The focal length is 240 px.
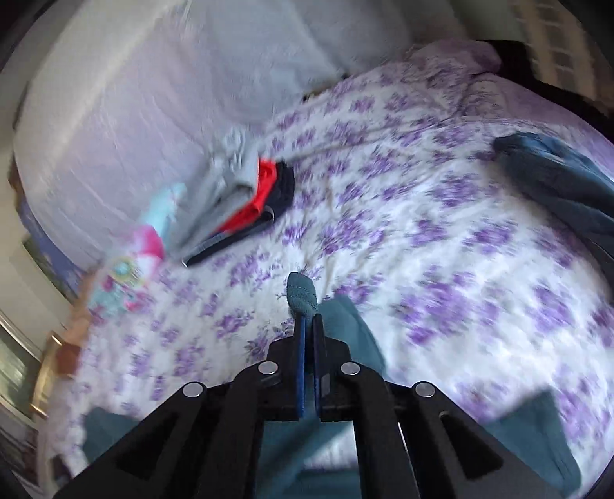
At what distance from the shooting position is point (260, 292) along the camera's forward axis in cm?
29.9

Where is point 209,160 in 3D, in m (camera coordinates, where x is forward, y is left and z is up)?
(0.398, 0.179, 0.164)

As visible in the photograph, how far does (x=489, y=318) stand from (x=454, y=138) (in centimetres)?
33.4

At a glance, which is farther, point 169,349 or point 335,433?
point 169,349

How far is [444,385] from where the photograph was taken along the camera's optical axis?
13.0 cm

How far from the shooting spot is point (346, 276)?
0.25 metres

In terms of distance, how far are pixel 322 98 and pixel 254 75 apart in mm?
191

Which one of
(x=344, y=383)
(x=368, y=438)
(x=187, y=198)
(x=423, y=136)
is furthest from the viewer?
(x=187, y=198)

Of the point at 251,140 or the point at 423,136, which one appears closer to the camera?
the point at 423,136

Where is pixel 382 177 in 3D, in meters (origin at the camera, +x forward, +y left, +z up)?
(0.351, -0.116, 0.112)

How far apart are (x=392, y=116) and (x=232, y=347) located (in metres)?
0.53

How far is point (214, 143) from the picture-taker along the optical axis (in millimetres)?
396

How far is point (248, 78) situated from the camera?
1.662 ft

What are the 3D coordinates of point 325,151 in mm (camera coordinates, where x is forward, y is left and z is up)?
(491, -40, 211)

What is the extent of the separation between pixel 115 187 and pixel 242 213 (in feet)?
2.32

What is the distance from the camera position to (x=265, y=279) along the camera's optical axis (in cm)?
31.5

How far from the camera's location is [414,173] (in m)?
0.32

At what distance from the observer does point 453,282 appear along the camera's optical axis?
7.22 inches

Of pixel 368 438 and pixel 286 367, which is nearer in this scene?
pixel 368 438

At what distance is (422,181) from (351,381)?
1.014 feet

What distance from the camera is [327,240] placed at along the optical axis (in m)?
0.31

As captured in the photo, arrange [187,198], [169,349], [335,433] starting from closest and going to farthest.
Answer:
[335,433]
[169,349]
[187,198]

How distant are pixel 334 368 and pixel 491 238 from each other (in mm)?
211
